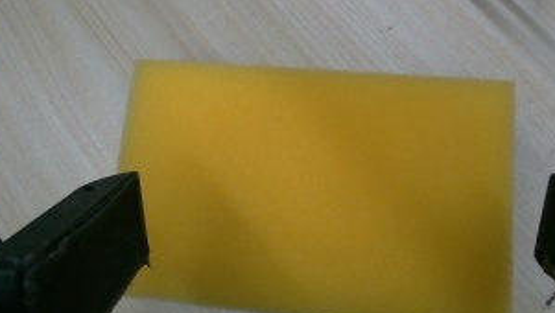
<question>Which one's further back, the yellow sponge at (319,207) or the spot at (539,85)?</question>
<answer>The spot at (539,85).</answer>
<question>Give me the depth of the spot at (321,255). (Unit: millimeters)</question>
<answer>About 112 millimeters.</answer>
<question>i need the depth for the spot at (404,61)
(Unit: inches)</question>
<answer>About 5.7 inches.</answer>
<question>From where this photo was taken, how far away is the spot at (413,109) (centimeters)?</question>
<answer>About 11.4 centimeters.</answer>
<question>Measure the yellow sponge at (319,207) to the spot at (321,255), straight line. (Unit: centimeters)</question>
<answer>About 1.3 centimeters.</answer>
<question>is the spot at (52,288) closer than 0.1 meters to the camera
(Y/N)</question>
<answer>Y.</answer>
